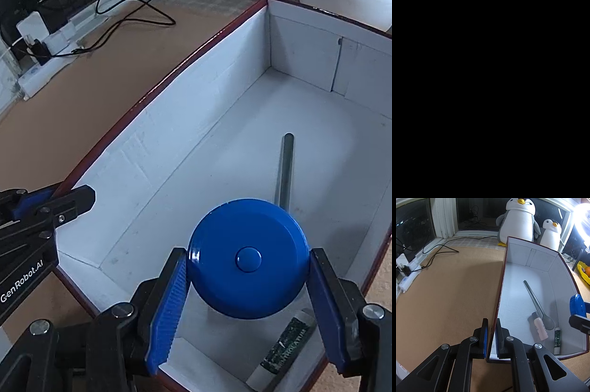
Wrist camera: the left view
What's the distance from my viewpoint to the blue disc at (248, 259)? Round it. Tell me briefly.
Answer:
The blue disc at (248, 259) sits about 4 in away.
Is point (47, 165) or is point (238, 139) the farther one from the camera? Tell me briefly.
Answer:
That would be point (47, 165).
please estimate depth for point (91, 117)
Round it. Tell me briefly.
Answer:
14 in, roughly.
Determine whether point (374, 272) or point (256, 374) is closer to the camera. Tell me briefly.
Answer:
Point (374, 272) is closest.
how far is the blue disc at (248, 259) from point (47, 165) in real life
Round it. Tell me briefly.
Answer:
Close to 12 in.
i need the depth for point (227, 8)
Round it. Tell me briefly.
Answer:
Approximately 17 in.
